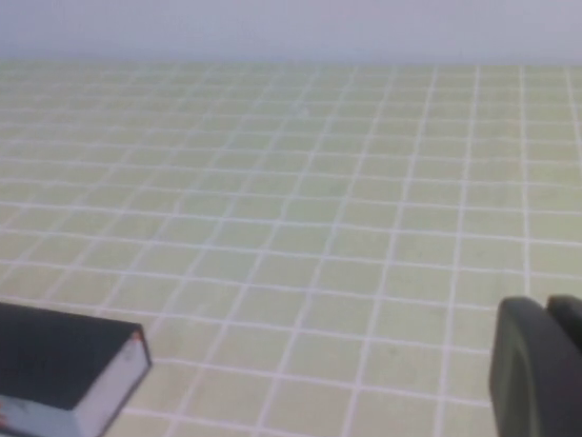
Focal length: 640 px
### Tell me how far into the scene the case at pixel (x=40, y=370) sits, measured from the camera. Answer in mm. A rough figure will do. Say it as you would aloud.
Three hundred seventy-five millimetres.

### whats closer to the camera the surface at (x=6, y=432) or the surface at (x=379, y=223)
The surface at (x=6, y=432).

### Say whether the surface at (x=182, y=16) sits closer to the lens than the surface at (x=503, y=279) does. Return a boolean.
False

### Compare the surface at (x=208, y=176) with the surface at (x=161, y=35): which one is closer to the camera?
The surface at (x=208, y=176).

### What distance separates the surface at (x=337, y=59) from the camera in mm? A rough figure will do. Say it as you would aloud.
Seven hundred ninety-four millimetres.

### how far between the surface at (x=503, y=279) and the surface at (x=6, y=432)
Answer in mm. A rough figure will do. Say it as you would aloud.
Three hundred forty-three millimetres.

